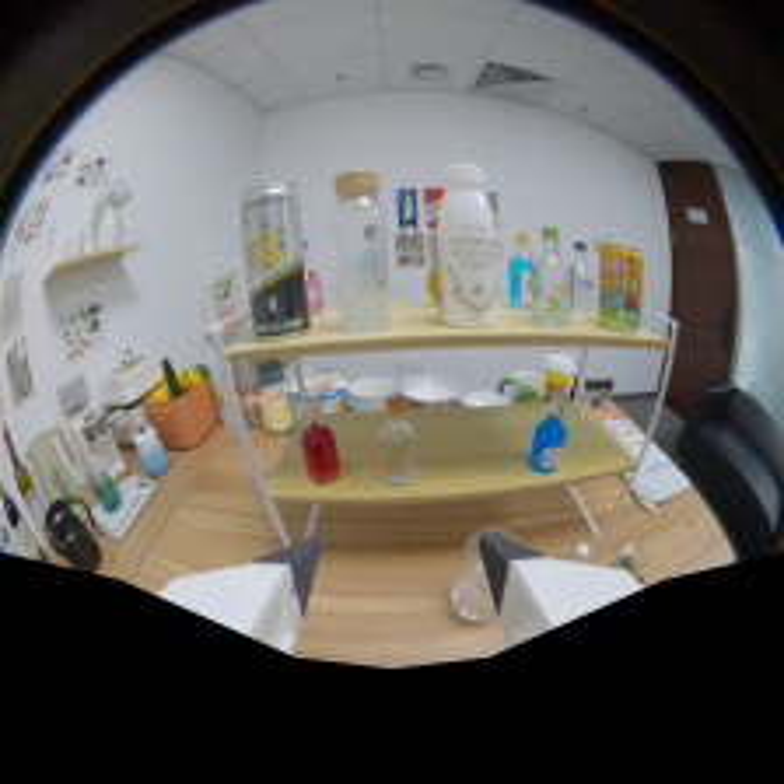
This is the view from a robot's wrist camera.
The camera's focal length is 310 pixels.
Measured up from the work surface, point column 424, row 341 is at 0.324 m.
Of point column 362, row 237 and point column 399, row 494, point column 362, row 237 is higher.
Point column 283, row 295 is 0.369 m above the work surface.
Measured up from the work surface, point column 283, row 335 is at 0.334 m.
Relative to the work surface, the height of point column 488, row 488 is 0.159 m.
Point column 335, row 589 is 0.000 m above the work surface.
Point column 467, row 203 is 0.439 m above the work surface.
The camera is 0.389 m above the work surface.
